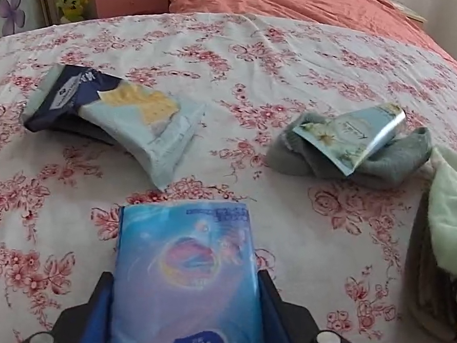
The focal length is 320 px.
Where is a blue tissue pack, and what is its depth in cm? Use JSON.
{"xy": [186, 316], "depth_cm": 9.9}
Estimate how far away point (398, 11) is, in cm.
140.0
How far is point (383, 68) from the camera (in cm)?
26.9
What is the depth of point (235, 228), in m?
0.120
